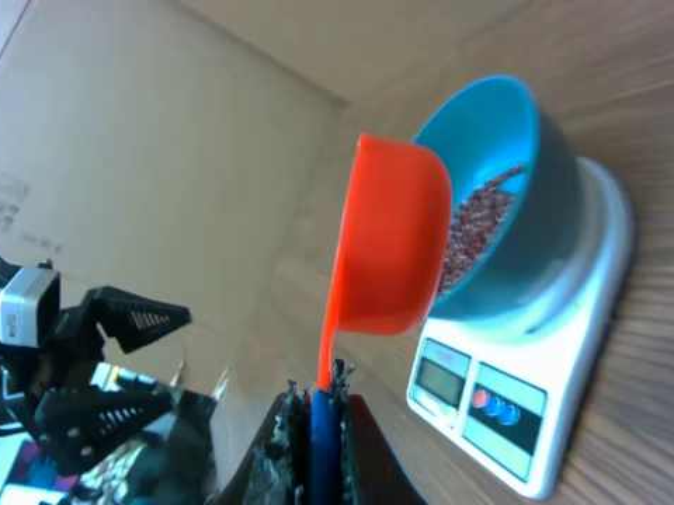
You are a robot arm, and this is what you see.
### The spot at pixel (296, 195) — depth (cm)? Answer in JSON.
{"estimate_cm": 108.9}

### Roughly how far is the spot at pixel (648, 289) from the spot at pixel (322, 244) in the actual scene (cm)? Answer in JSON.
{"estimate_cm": 58.1}

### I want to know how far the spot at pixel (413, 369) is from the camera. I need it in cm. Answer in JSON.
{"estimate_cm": 39.5}

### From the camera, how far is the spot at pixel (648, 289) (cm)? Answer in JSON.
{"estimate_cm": 26.0}

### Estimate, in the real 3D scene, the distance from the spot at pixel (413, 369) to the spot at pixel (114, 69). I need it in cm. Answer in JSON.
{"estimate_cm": 84.5}

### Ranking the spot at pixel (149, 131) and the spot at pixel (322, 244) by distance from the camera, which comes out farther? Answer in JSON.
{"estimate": "spot at pixel (149, 131)"}

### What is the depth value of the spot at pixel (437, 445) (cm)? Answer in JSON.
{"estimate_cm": 35.9}

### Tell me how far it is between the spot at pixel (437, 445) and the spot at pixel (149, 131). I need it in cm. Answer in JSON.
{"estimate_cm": 84.5}

